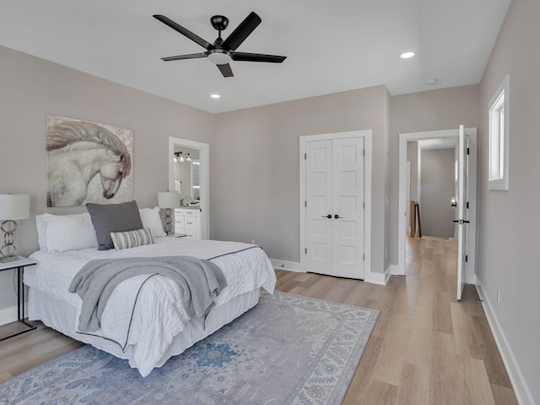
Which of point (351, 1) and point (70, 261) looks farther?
point (70, 261)

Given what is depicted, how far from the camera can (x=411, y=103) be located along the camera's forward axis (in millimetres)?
4297

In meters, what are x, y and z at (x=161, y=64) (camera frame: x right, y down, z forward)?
(-1.20, -1.53, 3.41)

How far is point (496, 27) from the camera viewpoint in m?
2.57

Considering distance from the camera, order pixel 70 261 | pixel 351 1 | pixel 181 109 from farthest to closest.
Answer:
1. pixel 181 109
2. pixel 70 261
3. pixel 351 1

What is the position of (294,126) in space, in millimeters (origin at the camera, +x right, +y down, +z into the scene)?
(390, -1185, 4718)

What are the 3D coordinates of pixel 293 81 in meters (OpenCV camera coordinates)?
(0.31, -1.56, 3.87)

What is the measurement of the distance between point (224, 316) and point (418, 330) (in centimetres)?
178

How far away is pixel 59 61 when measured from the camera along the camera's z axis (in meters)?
3.32

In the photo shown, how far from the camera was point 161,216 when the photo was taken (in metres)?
4.62

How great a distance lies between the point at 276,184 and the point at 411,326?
2.83 m

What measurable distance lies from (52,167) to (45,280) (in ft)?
4.23

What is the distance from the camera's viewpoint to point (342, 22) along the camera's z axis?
253 cm

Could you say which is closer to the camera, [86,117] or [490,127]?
[490,127]

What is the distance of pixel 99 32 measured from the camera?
274cm

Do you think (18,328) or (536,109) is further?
(18,328)

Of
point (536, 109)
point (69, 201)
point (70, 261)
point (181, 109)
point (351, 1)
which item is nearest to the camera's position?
point (536, 109)

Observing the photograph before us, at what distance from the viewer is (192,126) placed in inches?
200

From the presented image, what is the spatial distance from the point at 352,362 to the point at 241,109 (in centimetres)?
422

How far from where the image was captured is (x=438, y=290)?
12.4 ft

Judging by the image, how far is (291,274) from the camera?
4.58 meters

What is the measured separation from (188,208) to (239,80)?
3185 mm

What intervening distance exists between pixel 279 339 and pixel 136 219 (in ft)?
7.16
